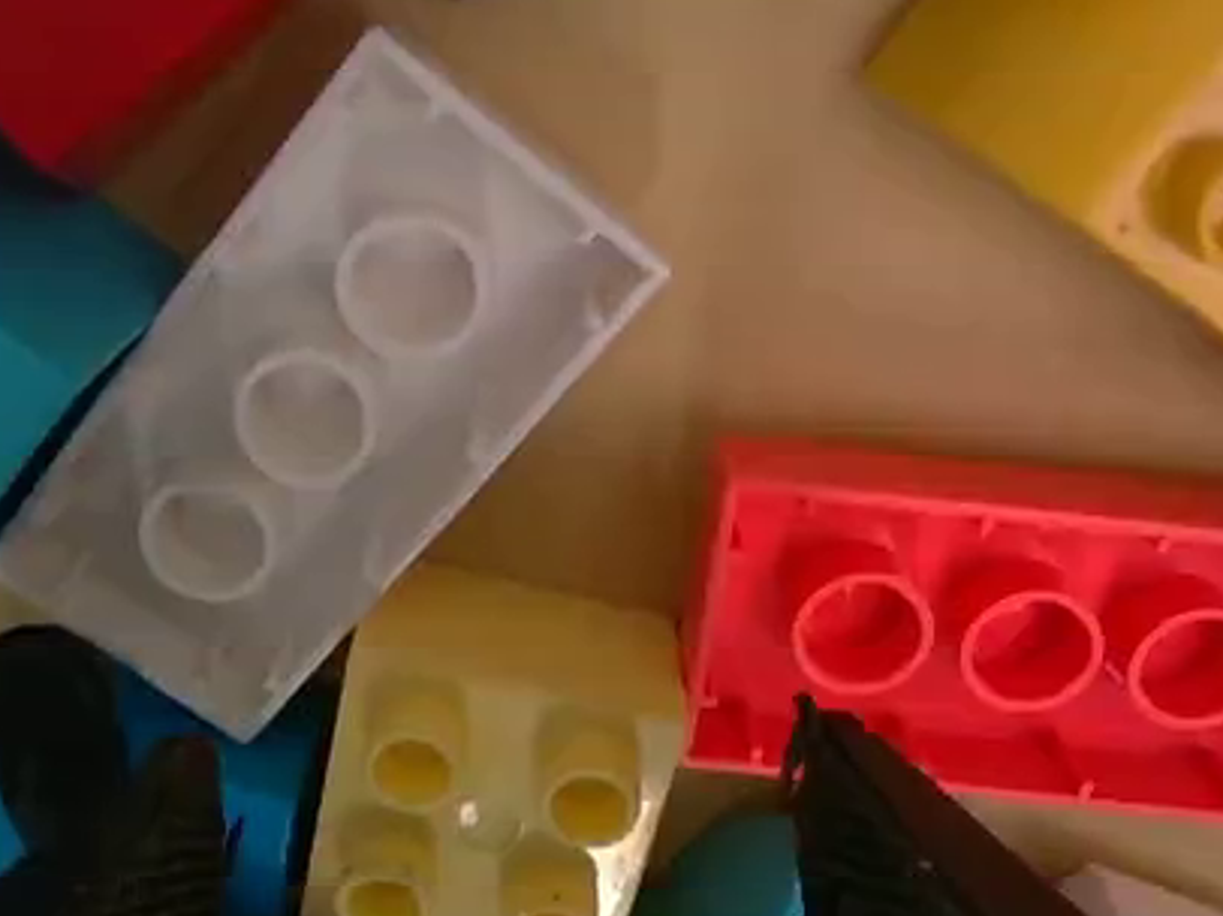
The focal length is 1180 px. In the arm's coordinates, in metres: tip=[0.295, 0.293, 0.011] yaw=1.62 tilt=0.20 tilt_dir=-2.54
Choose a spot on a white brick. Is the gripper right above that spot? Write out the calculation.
White brick: pixel (329, 378)
Spot straight below the gripper: (529, 668)
Gap right in the picture ≈ -0.019 m
Gap up in the picture ≈ 0.028 m
Picture right, in the arm's axes = (cos(yaw), sin(yaw)) = (cos(1.62), sin(1.62)) = (-0.049, 0.999)
Picture up, in the arm's axes = (-sin(yaw), cos(yaw)) = (-0.999, -0.049)
Move = gap right * picture right + gap up * picture up = -0.019 * (-0.049, 0.999) + 0.028 * (-0.999, -0.049) = (-0.027, -0.020) m
Goal = tip + move = (0.295, 0.293) + (-0.027, -0.020) = (0.268, 0.273) m
Length of the move = sqrt((-0.027)^2 + (-0.020)^2) = 0.034 m
Lined up (within 0.02 m)? 0.034 >= 0.02, so no
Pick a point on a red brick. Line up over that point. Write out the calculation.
Red brick: pixel (1025, 631)
Spot straight below the gripper: (529, 668)
Gap right in the picture ≈ 0.048 m
Gap up in the picture ≈ 0.001 m
Picture right, in the arm's axes = (cos(yaw), sin(yaw)) = (cos(1.62), sin(1.62)) = (-0.049, 0.999)
Picture up, in the arm's axes = (-sin(yaw), cos(yaw)) = (-0.999, -0.049)
Move = gap right * picture right + gap up * picture up = 0.048 * (-0.049, 0.999) + 0.001 * (-0.999, -0.049) = (-0.003, 0.048) m
Goal = tip + move = (0.295, 0.293) + (-0.003, 0.048) = (0.292, 0.341) m
Length of the move = sqrt((-0.003)^2 + 0.048^2) = 0.048 m
Lined up already (within 0.02 m)? 0.048 >= 0.02, so no
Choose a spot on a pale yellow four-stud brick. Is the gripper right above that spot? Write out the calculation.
Pale yellow four-stud brick: pixel (498, 787)
Spot straight below the gripper: (529, 668)
Gap right in the picture ≈ -0.003 m
Gap up in the picture ≈ -0.012 m
Picture right, in the arm's axes = (cos(yaw), sin(yaw)) = (cos(1.62), sin(1.62)) = (-0.049, 0.999)
Picture up, in the arm's axes = (-sin(yaw), cos(yaw)) = (-0.999, -0.049)
Move = gap right * picture right + gap up * picture up = -0.003 * (-0.049, 0.999) + (-0.012) * (-0.999, -0.049) = (0.012, -0.002) m
Goal = tip + move = (0.295, 0.293) + (0.012, -0.002) = (0.307, 0.291) m
Length of the move = sqrt(0.012^2 + (-0.002)^2) = 0.012 m
Lined up (within 0.02 m)? 0.012 < 0.02, so yes
